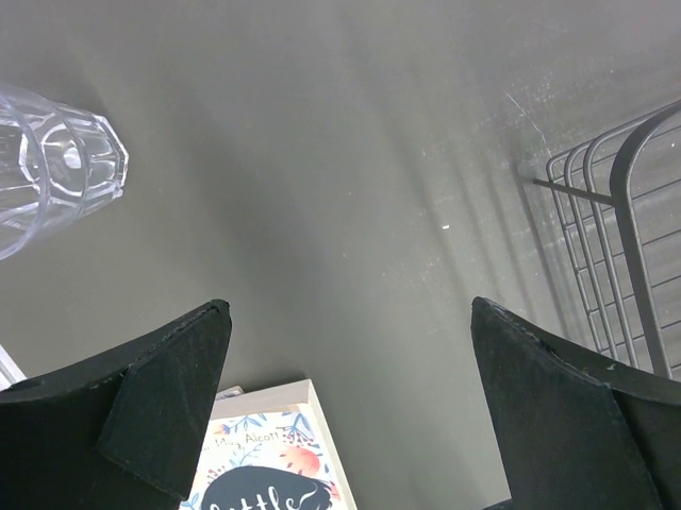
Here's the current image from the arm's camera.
How far do the fingertips need to slide left or right to match up with the dish rack @ (613,185) in cm?
9.9 to the right
Tool tip moves 1.9 centimetres along its heading. Still short of the dish rack @ (613,185) afterwards? True or false?
true
